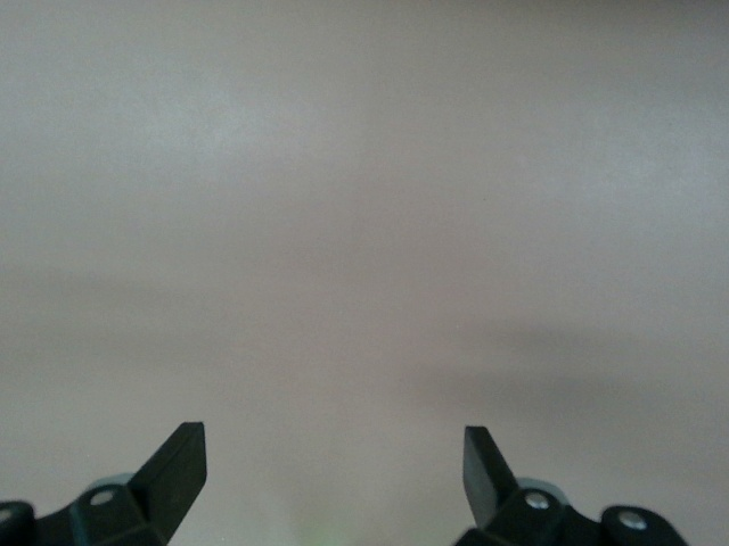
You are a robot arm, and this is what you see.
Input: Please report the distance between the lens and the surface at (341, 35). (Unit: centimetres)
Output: It's 54 cm away.
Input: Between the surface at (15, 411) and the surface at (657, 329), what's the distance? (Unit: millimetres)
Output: Best guess: 915 mm.
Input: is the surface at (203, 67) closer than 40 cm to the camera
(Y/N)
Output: N.
